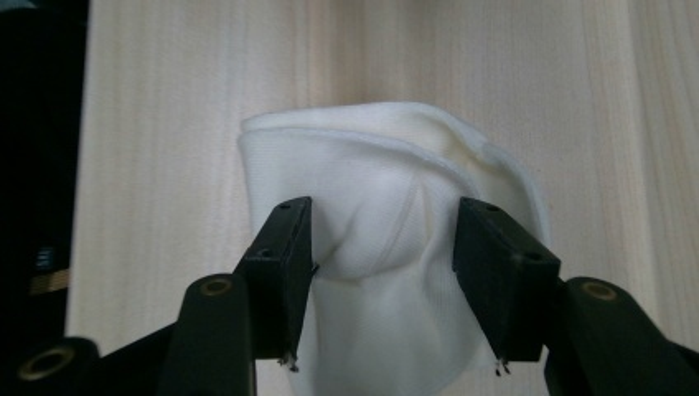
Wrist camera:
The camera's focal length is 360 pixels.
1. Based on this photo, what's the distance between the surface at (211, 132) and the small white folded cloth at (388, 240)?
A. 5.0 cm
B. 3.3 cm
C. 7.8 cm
C. 7.8 cm
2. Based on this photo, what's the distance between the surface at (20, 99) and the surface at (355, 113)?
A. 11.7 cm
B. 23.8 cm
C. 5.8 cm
B. 23.8 cm
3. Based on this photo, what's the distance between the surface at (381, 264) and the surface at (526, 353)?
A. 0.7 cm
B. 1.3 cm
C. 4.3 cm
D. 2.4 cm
C. 4.3 cm
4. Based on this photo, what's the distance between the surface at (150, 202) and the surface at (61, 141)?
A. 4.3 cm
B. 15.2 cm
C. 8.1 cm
B. 15.2 cm
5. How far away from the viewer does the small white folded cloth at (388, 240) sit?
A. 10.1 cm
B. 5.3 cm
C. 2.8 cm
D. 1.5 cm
A. 10.1 cm
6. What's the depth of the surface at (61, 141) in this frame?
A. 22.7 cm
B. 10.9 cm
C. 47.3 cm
A. 22.7 cm
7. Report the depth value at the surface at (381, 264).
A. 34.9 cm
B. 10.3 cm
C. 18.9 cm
B. 10.3 cm
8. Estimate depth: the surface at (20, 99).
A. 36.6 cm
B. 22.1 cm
B. 22.1 cm
